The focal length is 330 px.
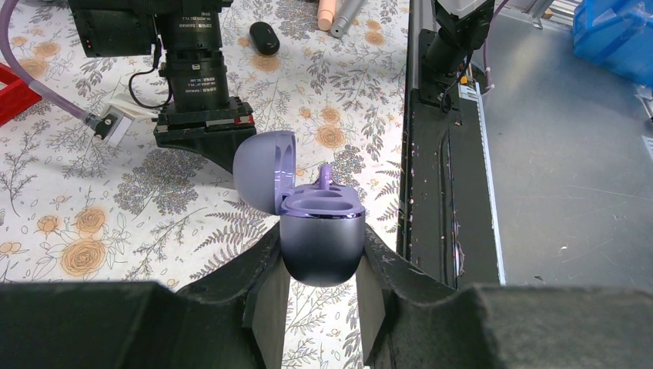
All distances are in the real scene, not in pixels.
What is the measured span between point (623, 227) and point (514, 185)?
0.182m

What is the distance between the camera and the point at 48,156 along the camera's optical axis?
383 mm

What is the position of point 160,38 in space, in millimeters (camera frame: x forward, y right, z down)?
(327, -167, -150)

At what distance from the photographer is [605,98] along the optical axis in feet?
2.198

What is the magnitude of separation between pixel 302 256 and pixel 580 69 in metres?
0.862

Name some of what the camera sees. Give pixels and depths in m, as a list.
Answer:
- small purple stem [325,176]: 0.131 m
- case [321,250]: 0.097 m

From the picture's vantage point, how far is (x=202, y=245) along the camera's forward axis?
368 mm

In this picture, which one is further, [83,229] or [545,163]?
[545,163]

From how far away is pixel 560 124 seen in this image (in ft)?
1.953

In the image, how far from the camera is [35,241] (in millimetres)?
337

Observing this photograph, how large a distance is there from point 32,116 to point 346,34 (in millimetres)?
486

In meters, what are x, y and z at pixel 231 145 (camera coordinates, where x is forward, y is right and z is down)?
(0.362, -0.106, -0.046)

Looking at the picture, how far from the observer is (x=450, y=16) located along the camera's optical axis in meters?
0.481

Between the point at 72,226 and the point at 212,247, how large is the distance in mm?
148

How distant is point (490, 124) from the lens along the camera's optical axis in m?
0.559

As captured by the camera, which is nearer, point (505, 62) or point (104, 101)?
point (104, 101)

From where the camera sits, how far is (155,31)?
29.8 centimetres

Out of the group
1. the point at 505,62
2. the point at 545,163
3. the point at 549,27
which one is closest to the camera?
the point at 545,163
